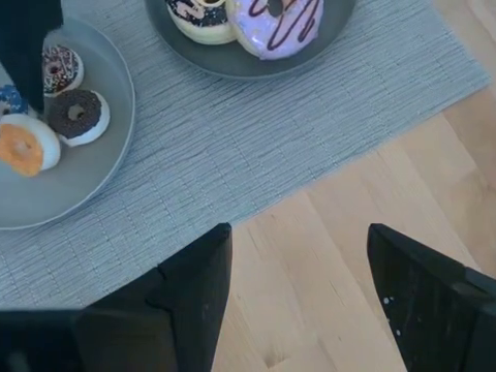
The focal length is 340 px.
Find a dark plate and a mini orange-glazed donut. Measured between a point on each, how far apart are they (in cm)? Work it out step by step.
Dark plate: pixel (226, 61), depth ≈ 29.9 cm
Mini orange-glazed donut: pixel (26, 144), depth ≈ 26.7 cm
Difference across the image ≈ 17.5 cm
Depth difference = 29.9 − 26.7 = 3.2 cm
Straight-line distance = √(difference across the image² + depth difference²) = √(17.5² + 3.2²) = 17.8 cm
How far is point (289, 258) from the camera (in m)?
0.278
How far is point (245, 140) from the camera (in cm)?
29.6
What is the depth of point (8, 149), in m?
0.267
